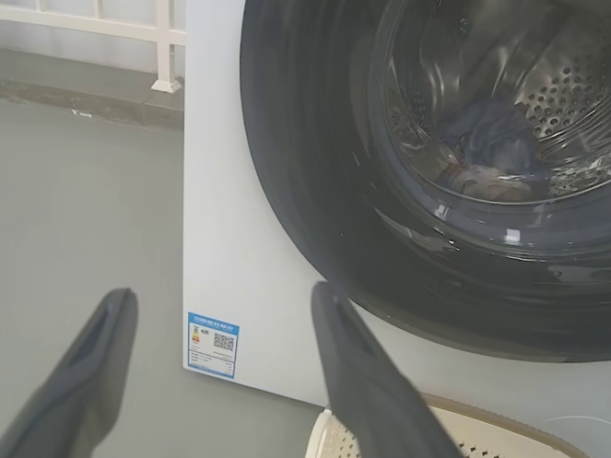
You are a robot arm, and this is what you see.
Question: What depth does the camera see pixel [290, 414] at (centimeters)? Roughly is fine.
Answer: ~60cm.

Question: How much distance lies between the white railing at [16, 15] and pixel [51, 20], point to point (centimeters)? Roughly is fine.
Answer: ~11cm.

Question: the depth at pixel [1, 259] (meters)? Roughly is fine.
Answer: ~0.73m.

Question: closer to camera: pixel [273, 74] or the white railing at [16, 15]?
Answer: Pixel [273, 74].

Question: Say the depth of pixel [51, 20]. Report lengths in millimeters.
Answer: ~1147mm.

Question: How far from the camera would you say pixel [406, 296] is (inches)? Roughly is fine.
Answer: ~17in.

